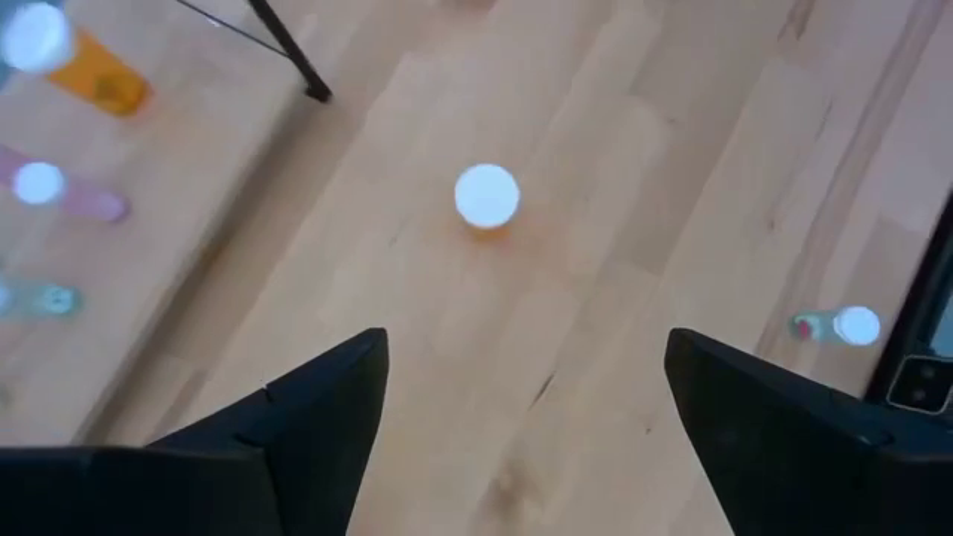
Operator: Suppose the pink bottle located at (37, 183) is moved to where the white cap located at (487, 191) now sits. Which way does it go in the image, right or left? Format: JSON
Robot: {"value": "right"}
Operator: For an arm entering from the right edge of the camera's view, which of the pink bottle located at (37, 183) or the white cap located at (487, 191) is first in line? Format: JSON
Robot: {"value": "the white cap"}
